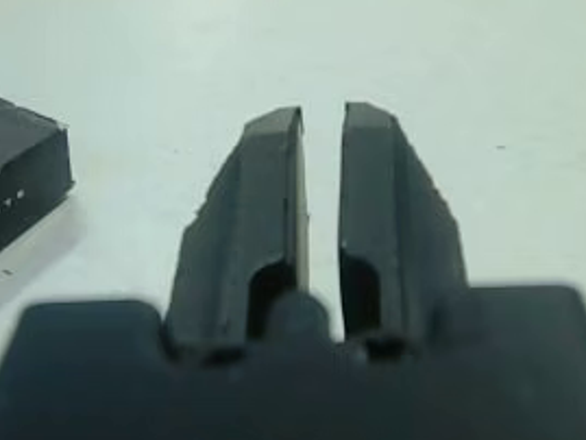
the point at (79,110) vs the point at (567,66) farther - the point at (567,66)
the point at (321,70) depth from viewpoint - 296 millimeters
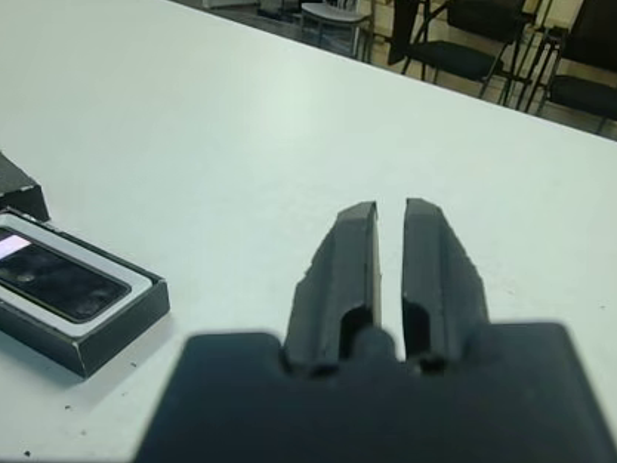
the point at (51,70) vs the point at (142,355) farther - the point at (51,70)
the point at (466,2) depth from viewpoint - 2326 millimeters
